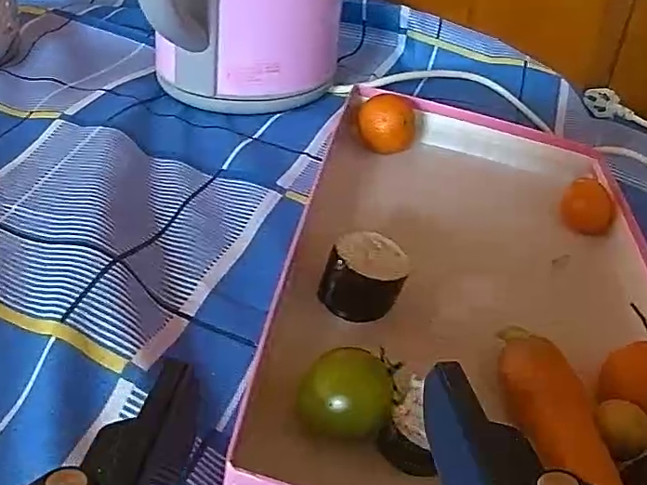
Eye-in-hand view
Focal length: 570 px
If this photo were mirrored by mistake, on which side of the green fruit at pixel <347, 394> would the small yellowish fruit at pixel <622, 428> appear, right or left?
left
A robot computes the horizontal offset from the small yellowish fruit at pixel <622, 428> to the green fruit at pixel <347, 394> in image pixels, with x increasing rightward. Is that offset negative or positive?
negative
Sliding the pink tray at pixel <485, 242> straight sideways out of the frame, which way is the shorter trip, left or right?
right
If the hand sits mid-frame, which side of it, right or left, has more room to spare because of the carrot?
left
